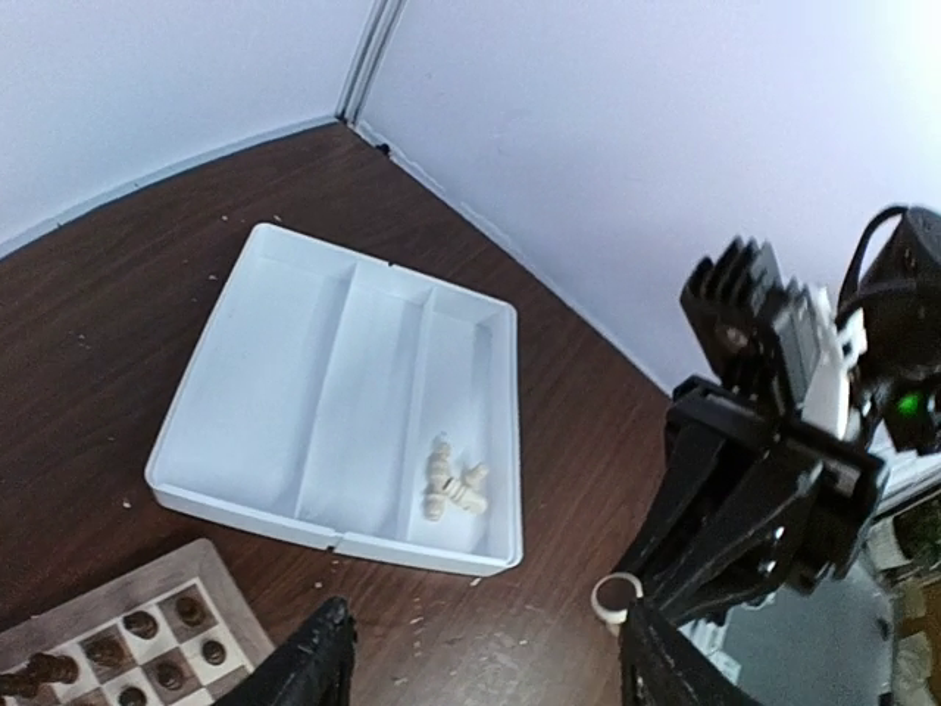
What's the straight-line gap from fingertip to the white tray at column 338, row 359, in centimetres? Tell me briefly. Around 36.2 centimeters, I'd say.
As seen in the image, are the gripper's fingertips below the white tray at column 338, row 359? Yes.
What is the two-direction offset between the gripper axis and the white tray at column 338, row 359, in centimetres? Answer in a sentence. Go 13.3 centimeters to the left and 8.2 centimeters down.
